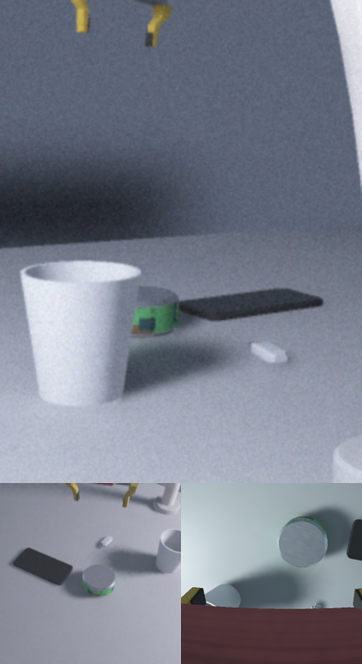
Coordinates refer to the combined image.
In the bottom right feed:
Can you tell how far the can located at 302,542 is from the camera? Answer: Approx. 339 mm.
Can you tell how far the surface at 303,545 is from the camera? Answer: Approx. 342 mm.
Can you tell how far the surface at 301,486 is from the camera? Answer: Approx. 336 mm.
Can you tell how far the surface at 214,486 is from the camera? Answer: Approx. 372 mm.
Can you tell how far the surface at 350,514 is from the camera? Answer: Approx. 336 mm.
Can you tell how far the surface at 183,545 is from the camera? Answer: Approx. 440 mm.
